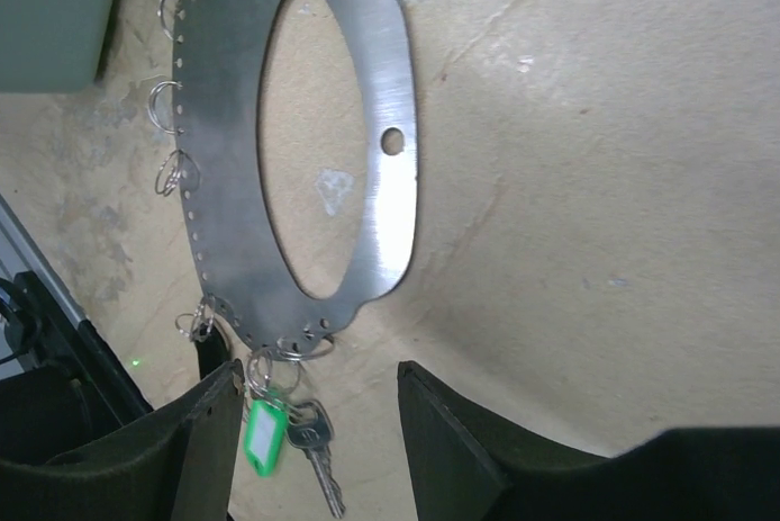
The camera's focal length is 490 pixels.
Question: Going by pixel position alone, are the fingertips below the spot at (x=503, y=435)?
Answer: No

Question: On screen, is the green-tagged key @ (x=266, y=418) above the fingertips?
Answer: No

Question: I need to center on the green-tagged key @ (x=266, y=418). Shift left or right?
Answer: Left

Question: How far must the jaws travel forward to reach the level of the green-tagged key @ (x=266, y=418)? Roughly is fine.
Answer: Approximately 0.02 metres

